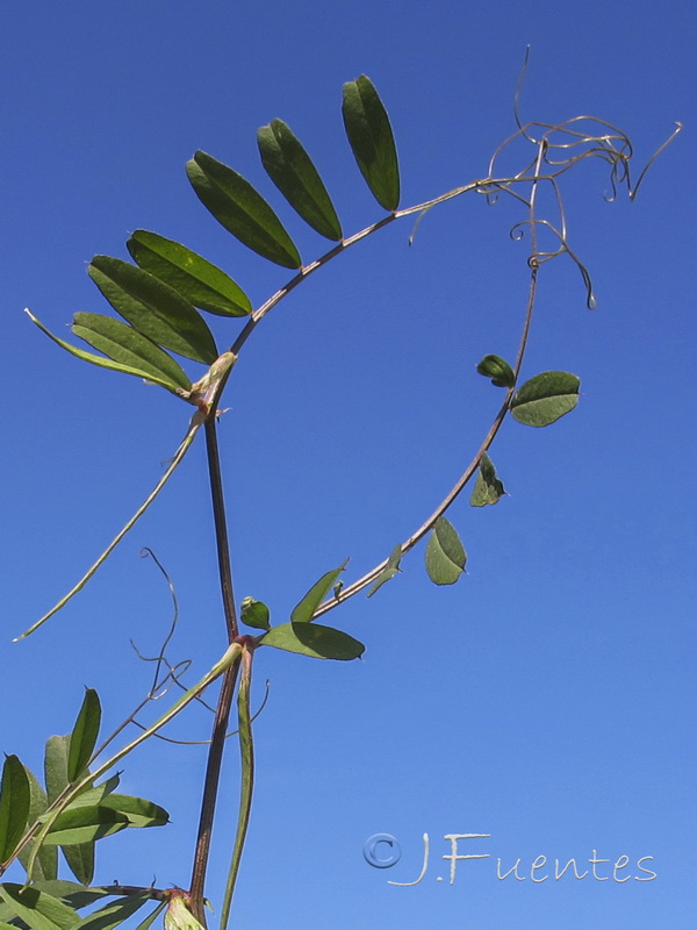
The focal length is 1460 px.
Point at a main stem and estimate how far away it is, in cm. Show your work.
Location: (228, 679)
Opposite edges: (203, 923), (214, 410)
Apparent size = √((214 − 203)² + (923 − 410)²) = 513 px
Actual size ≈ 8.0 cm
Depth = focal length × actual size / apparent size = 1460 × 8.0 / 513 = 22.8 cm
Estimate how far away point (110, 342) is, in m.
0.250
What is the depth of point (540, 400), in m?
0.257
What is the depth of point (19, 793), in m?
0.239
